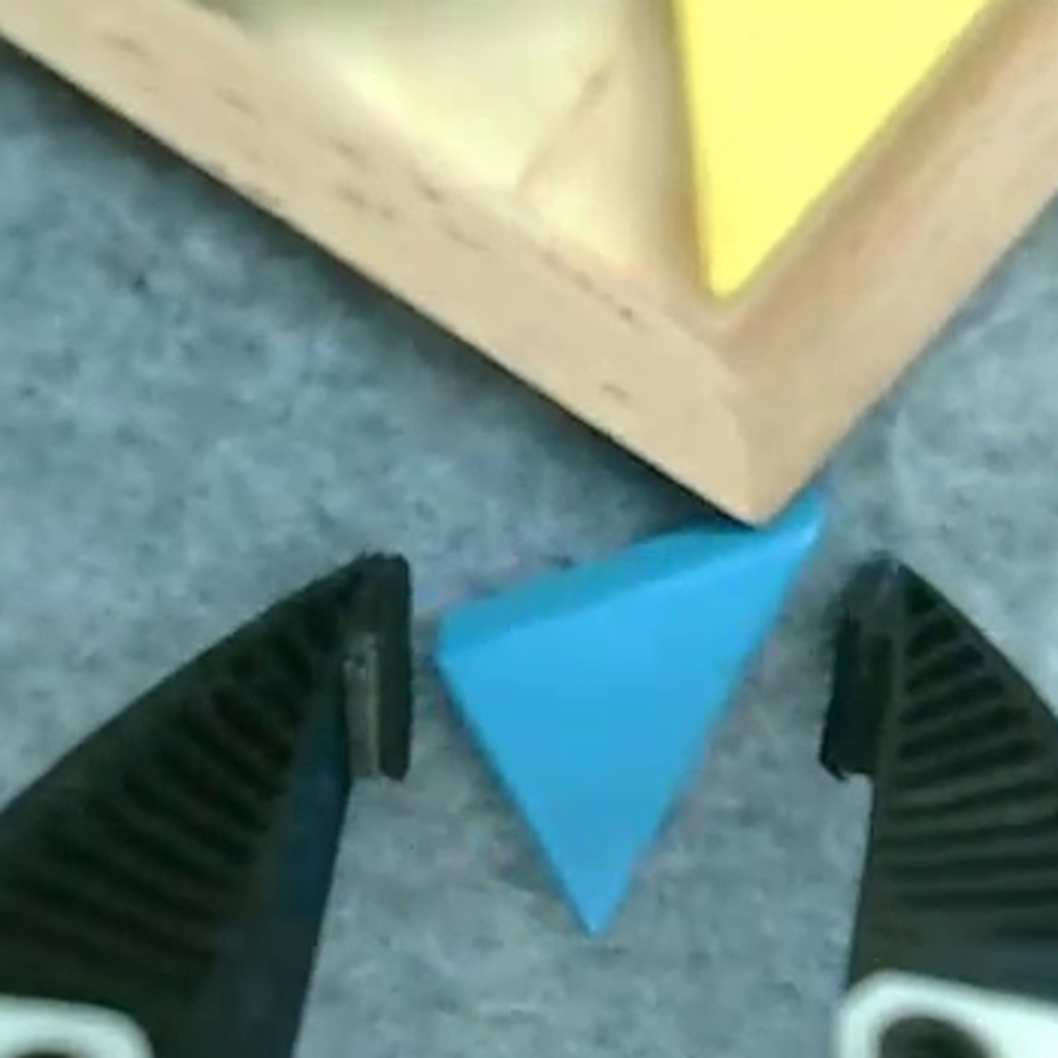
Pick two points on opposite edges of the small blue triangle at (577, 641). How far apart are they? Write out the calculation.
Actual size ≈ 2.1 cm
Edges: (494, 596), (717, 718)
Size in pixels = √((717 - 494)² + (718 - 596)²) = 254 px
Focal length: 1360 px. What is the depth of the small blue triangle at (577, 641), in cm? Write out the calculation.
Depth = focal length × actual size / size in pixels = 1360 × 2.1 / 254 = 11.2 cm
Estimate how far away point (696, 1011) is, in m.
0.133
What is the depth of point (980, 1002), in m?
0.074
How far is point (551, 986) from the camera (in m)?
0.133
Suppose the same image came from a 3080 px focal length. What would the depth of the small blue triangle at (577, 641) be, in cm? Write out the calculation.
Depth = focal length × actual size / size in pixels = 3080 × 2.1 / 254 = 25.5 cm
